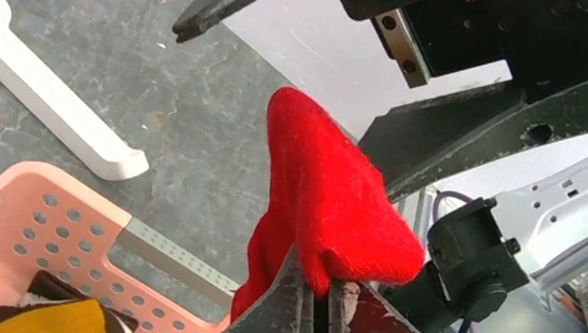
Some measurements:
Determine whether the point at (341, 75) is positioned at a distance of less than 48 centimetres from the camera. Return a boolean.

False

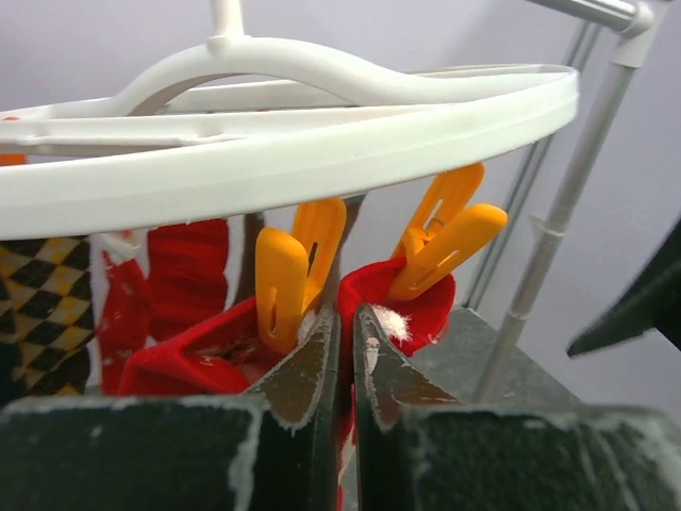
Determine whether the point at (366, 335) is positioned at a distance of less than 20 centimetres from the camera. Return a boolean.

True

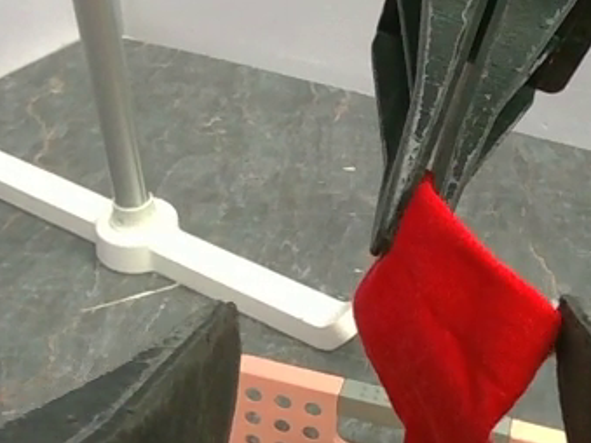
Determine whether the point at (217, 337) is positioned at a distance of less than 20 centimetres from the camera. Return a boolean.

True

